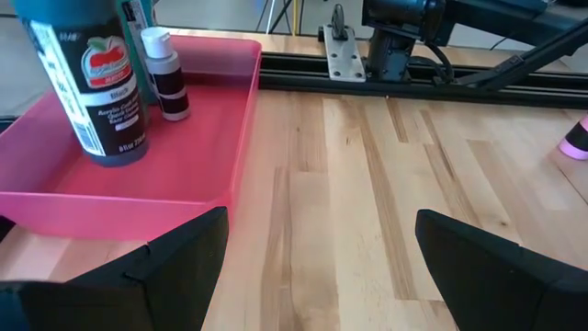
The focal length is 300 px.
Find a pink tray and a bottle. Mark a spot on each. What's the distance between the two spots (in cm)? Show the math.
Pink tray: at (68, 198), depth ~ 19.3 cm
Bottle: at (72, 27), depth ~ 19.7 cm
Offset across the image ~ 11.4 cm
Depth offset = 19.7 - 19.3 = 0.4 cm
Straight-line distance = sqrt(offset across the image**2 + depth offset**2) = sqrt(11.4**2 + 0.4**2) = 11.4 cm
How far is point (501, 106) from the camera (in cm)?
42.3
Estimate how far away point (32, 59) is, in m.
1.97
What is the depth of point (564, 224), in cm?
28.5
